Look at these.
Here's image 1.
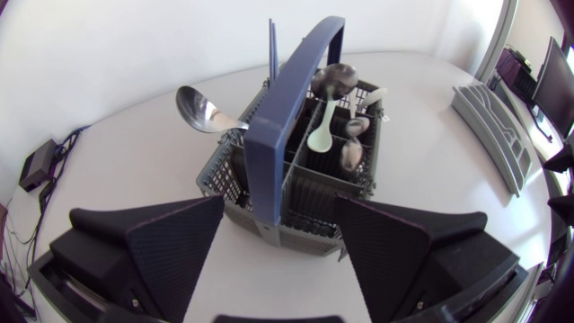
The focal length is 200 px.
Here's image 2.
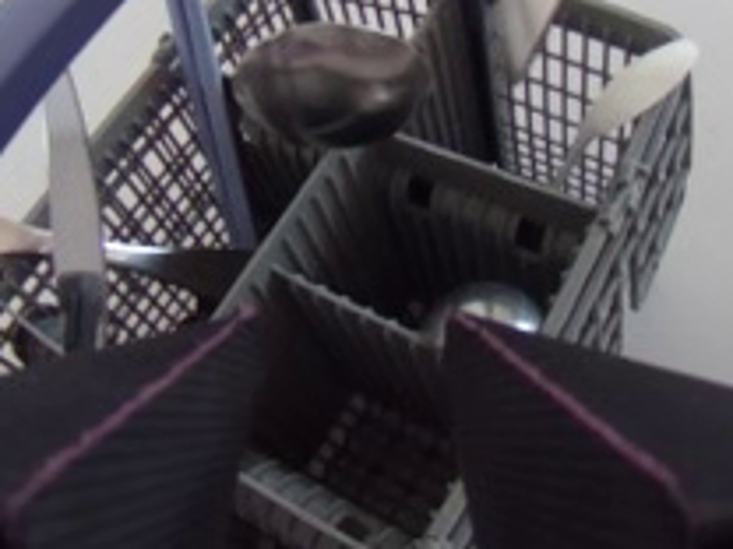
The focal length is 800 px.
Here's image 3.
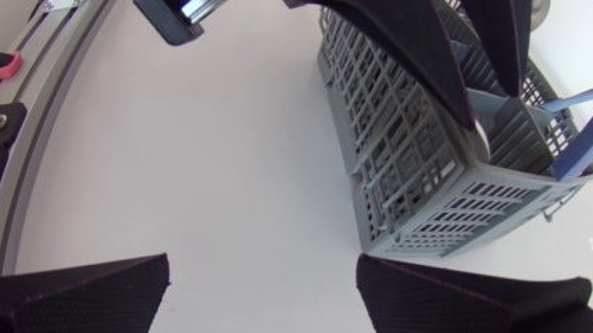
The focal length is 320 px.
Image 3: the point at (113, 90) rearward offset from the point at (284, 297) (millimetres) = 60
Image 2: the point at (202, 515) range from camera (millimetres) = 88
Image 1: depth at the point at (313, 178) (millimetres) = 196
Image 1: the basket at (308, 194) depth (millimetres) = 218
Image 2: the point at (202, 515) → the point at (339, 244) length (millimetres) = 160
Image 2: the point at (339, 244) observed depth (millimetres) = 243
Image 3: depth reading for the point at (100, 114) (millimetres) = 225
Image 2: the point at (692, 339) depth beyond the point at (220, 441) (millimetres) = 191
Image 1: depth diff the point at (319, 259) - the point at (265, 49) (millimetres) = -214
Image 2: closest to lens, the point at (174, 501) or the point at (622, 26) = point at (174, 501)
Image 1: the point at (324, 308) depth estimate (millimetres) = 207
